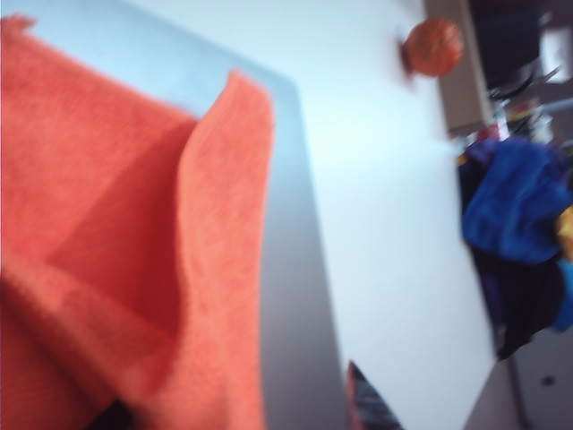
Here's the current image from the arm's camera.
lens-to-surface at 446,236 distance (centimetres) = 61.6
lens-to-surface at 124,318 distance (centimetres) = 11.8
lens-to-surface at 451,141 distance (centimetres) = 76.4
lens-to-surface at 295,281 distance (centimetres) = 23.6
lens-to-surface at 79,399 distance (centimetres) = 11.7
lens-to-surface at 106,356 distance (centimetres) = 10.9
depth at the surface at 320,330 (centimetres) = 24.9
